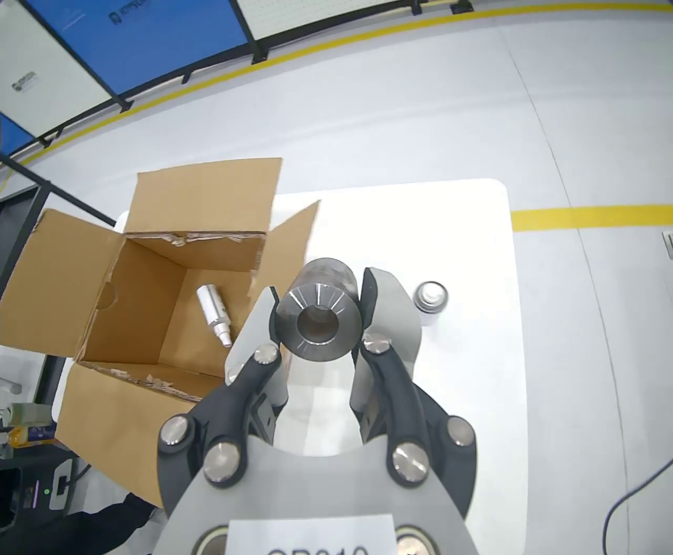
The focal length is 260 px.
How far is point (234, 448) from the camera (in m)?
0.058
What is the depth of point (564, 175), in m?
1.029
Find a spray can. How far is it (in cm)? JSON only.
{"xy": [431, 295], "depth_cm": 31.7}
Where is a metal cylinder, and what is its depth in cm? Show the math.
Pixel: (318, 320)
Endpoints: (275, 315), (358, 305)
Size in pixels = sqrt((358 - 275)^2 + (315 - 305)^2) = 84 px
Real size ≈ 3.4 cm
Distance = focal length * real size / size in pixels = 260 * 3.4 / 84 = 10.5 cm
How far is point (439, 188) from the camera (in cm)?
48.7
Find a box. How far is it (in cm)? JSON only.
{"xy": [106, 299], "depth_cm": 42.0}
